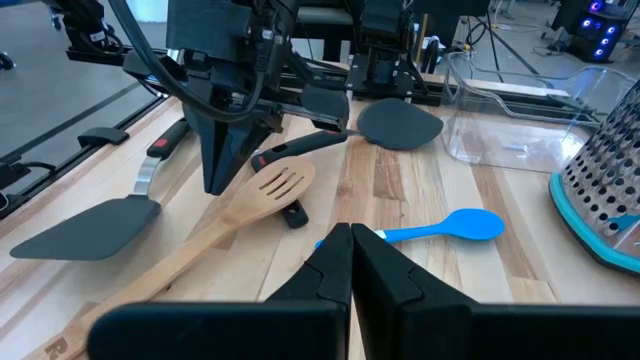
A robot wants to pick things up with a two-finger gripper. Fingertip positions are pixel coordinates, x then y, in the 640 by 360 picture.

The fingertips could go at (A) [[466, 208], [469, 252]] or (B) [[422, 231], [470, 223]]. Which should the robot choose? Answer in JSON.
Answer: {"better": "A", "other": "too_narrow"}

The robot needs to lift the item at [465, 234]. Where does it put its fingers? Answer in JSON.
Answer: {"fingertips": [[443, 209], [451, 248]]}

